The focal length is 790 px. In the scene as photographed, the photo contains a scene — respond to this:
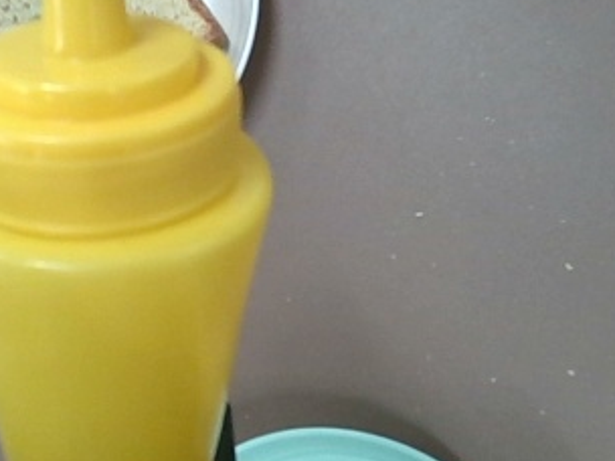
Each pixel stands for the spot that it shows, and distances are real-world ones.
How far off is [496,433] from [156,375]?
12.02 inches

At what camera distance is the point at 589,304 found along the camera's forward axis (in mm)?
368

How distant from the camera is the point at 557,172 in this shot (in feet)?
1.22

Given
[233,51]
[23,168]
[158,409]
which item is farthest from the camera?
[233,51]

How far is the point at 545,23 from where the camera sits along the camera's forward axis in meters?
0.38

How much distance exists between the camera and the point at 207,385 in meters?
0.10

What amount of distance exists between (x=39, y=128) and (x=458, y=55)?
330mm

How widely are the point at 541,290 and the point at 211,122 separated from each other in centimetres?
30.9

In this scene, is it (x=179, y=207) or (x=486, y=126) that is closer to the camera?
(x=179, y=207)

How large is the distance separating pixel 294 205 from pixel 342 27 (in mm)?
94

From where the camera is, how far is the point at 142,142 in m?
0.08

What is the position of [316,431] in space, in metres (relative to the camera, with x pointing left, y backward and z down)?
(-0.003, -0.364, 0.090)

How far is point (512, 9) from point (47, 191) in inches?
13.38

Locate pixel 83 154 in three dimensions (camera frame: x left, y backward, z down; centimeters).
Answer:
(2.3, -7.9, -0.8)

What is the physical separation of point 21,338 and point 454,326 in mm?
311

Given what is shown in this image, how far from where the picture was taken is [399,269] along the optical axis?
1.267ft

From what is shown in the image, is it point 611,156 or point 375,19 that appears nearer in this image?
point 611,156

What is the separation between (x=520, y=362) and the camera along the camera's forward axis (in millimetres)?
373

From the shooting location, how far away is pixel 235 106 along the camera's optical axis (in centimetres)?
9.4

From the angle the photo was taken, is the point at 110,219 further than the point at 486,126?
No

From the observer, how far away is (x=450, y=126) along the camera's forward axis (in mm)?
384

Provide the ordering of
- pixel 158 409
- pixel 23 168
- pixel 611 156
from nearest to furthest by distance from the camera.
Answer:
pixel 23 168 < pixel 158 409 < pixel 611 156

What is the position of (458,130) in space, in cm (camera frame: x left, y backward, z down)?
(-7.0, -38.3, -4.8)
